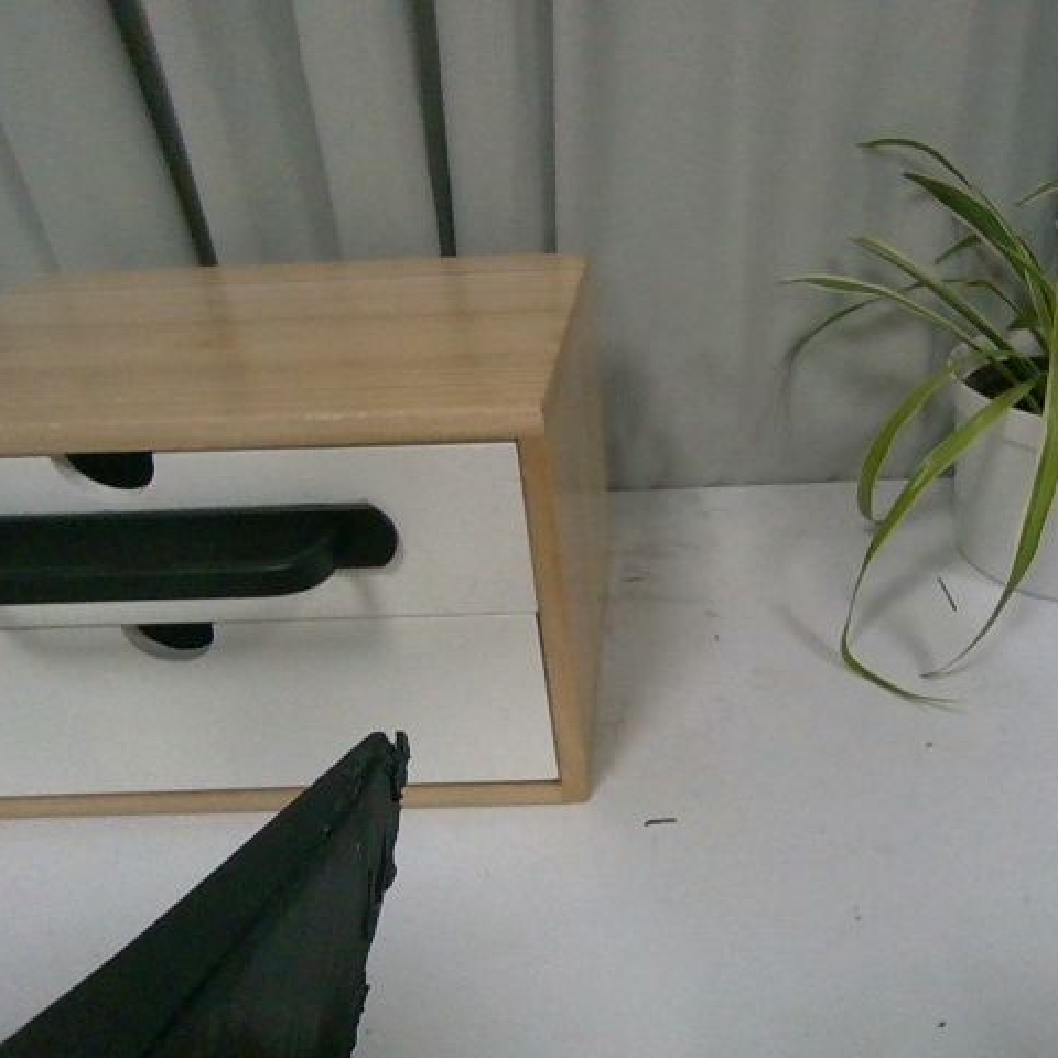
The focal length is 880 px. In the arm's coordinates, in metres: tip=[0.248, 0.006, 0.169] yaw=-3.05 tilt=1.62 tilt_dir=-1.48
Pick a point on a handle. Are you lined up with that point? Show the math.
Handle: at (166, 552)
Going straight down, the gripper lands: below the image
Error right in the image ≈ -0.194 m
Error up in the image ≈ 0.209 m
Image right, in the arm's axes = (cos(yaw), sin(yaw)) = (cos(-3.05), sin(-3.05)) = (-0.996, -0.091)
Image up, in the arm's axes = (-sin(yaw), cos(yaw)) = (0.091, -0.996)
Move = error right × image right + error up × image up = -0.194 × (-0.996, -0.091) + 0.209 × (0.091, -0.996) = (0.212, -0.191) m
New position = tip + move = (0.248, 0.006) + (0.212, -0.191) = (0.460, -0.185) m
Distance to move = √(0.212² + (-0.191)²) = 0.285 m
Lined up (within 0.02 m)? 0.285 ≥ 0.02, so no
